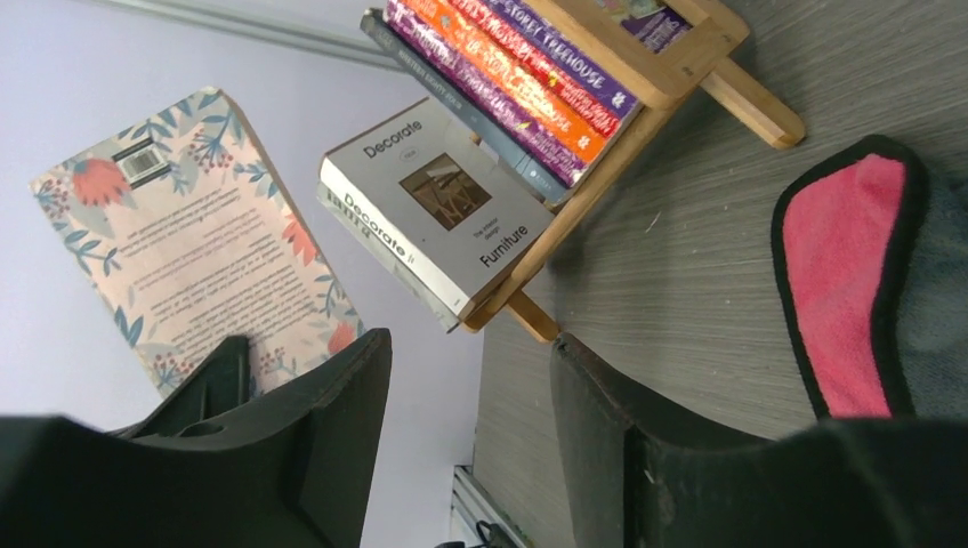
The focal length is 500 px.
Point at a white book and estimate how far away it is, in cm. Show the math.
Pixel: (449, 210)
Endpoints: (369, 130), (507, 267)
Size in the image = sqrt((507 - 369)^2 + (267 - 130)^2) = 194 px
Real size: about 20.8 cm
Distance from the camera = focal length * real size / size in the image = 500 * 20.8 / 194 = 53.6 cm
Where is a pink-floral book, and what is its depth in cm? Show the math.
Pixel: (166, 204)
Endpoints: (110, 309), (293, 204)
Size in the image = sqrt((293 - 110)^2 + (309 - 204)^2) = 211 px
Real size: about 12.6 cm
Distance from the camera = focal length * real size / size in the image = 500 * 12.6 / 211 = 29.9 cm
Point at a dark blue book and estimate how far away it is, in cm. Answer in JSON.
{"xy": [546, 183], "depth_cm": 35.6}
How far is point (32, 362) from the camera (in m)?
0.671
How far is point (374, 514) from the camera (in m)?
0.862
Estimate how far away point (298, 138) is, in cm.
82.1
